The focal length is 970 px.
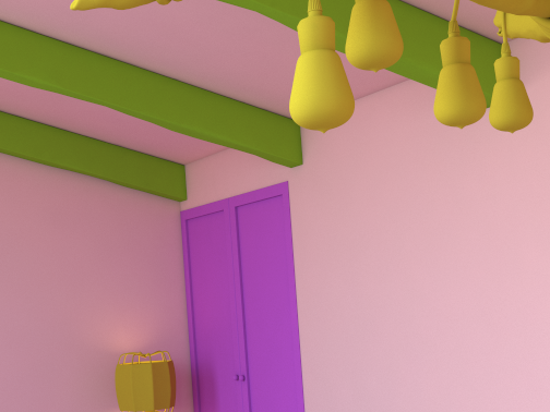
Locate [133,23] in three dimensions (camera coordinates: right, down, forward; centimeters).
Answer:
(-74, -96, 514)

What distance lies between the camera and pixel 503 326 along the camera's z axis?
471 cm

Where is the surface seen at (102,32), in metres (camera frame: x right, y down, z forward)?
(-0.94, -0.94, 5.32)

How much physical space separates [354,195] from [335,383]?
1173mm

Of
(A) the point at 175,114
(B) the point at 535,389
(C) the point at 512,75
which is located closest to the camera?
(C) the point at 512,75

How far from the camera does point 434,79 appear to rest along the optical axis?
4556 millimetres

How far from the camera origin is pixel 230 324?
7157 mm

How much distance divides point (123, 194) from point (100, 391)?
155 centimetres

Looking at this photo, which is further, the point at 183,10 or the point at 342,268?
the point at 342,268

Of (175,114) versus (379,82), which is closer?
(379,82)

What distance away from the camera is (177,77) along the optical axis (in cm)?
584

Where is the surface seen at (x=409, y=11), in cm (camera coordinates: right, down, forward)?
(60, -87, 445)

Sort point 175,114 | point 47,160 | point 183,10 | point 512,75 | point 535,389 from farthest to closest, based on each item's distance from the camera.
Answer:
point 47,160, point 175,114, point 183,10, point 535,389, point 512,75

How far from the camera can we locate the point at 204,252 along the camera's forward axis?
751 cm

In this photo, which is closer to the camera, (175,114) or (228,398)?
(175,114)

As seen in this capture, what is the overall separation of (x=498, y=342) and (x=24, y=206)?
3899 millimetres

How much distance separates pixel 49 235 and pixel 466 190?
355cm

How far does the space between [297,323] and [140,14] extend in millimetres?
2331

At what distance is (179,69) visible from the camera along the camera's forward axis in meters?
5.69

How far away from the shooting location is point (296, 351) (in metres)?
6.33

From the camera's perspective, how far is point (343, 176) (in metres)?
5.87

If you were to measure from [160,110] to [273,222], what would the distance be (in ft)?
4.13

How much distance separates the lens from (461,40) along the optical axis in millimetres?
1930
